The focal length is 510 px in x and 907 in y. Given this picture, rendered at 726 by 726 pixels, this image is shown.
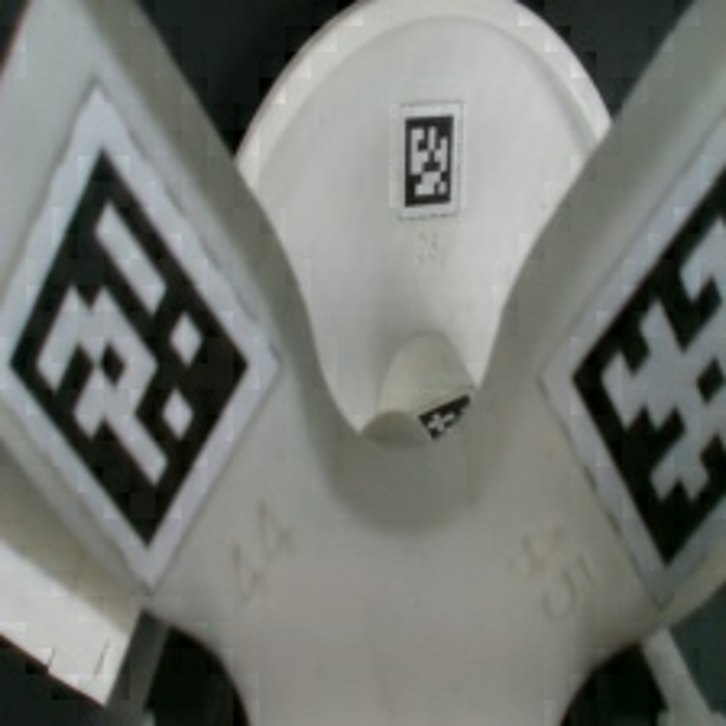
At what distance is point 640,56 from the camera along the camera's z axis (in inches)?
8.78

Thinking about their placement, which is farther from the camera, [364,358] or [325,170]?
[364,358]

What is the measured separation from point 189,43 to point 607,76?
0.563ft

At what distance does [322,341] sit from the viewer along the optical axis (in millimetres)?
216

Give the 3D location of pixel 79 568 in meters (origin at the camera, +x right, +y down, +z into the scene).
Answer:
(-0.106, 0.044, 0.189)

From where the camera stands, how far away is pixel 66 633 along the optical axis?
187 millimetres

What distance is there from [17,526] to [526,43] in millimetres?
211

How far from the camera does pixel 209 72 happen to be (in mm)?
189

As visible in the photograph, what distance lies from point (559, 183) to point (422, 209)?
2.40 inches

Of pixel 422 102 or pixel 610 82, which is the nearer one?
pixel 422 102

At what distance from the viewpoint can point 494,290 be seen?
227mm

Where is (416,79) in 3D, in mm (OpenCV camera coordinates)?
(19, -61, 200)

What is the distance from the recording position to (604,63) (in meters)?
0.220

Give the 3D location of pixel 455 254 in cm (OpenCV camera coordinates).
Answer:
(3.8, -2.5, 22.0)

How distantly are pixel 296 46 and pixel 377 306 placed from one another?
0.067 meters

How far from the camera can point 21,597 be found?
0.181 m

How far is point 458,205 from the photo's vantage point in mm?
215

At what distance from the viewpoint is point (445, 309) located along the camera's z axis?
0.225 m

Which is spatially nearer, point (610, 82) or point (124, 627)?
point (124, 627)

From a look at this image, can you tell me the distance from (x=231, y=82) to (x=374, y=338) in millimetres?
81
